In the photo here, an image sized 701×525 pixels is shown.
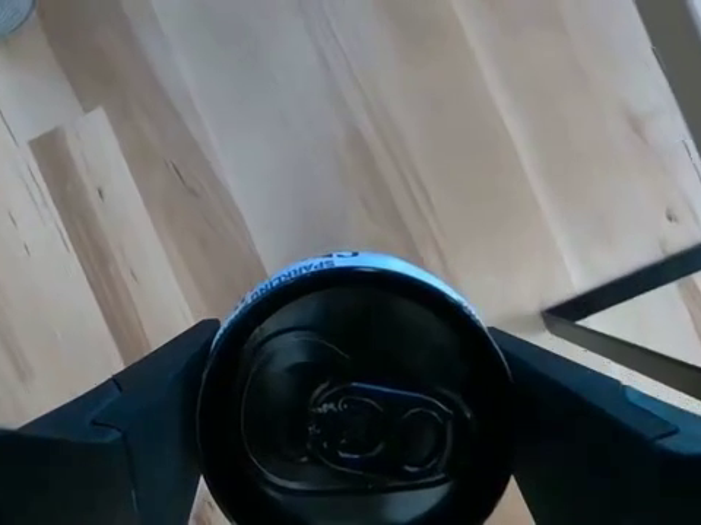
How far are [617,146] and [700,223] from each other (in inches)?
2.09

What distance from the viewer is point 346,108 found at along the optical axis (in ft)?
0.753

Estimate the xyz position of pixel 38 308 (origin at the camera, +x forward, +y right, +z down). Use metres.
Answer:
(0.234, -0.163, 0.024)

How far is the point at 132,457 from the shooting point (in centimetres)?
5.5

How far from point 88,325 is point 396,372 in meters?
0.211

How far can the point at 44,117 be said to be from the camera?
0.230 metres

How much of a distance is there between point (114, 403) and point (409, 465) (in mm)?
49

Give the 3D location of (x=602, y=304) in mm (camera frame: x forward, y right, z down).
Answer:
(233, 119, 20)

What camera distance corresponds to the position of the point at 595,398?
7.4 cm

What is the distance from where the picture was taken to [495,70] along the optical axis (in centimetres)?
22.9

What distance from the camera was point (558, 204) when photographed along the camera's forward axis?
231 millimetres

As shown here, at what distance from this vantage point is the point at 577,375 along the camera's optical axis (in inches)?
3.28

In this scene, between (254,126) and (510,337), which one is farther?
(254,126)

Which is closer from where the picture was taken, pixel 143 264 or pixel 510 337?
pixel 510 337

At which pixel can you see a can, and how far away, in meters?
[354,387], 0.080 meters

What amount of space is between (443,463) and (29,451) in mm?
64

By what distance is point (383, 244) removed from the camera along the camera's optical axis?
23.3 centimetres
